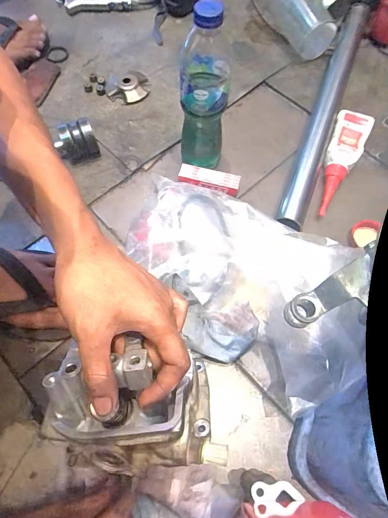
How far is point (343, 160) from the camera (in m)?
0.501
